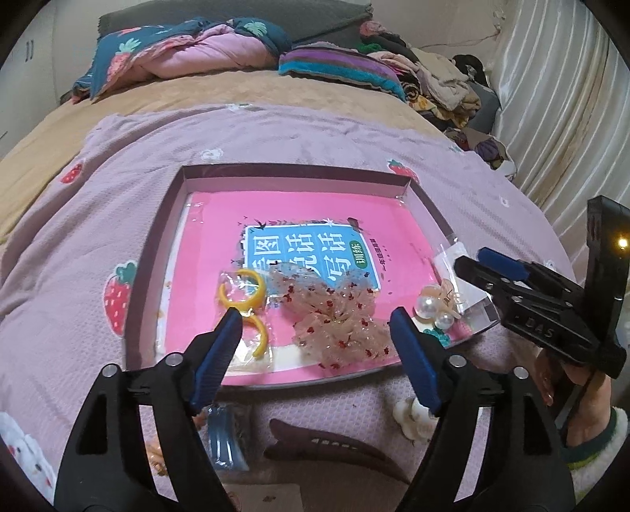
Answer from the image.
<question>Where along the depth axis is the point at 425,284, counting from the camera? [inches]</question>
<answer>9.2</answer>
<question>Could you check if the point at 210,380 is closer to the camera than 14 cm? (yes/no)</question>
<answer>Yes</answer>
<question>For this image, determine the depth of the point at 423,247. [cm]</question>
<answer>27.2</answer>
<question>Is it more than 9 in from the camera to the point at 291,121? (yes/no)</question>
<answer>Yes</answer>
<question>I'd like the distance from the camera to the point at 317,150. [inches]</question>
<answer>14.5</answer>
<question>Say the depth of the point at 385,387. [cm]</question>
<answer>16.0</answer>
